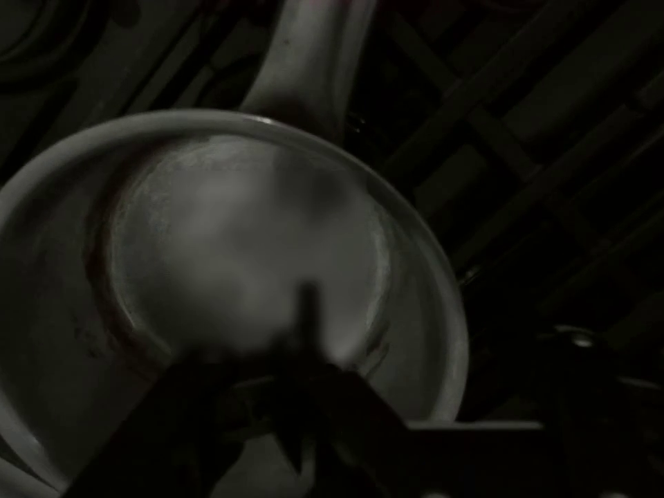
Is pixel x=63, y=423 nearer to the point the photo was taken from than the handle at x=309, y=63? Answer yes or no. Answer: No
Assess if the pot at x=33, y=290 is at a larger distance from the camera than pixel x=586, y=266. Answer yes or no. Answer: No
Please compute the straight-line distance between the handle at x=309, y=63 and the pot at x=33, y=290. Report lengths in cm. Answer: 12.2
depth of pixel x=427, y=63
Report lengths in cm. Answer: 20.0
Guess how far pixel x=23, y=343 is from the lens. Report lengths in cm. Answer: 16.8
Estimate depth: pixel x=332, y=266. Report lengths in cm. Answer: 22.4
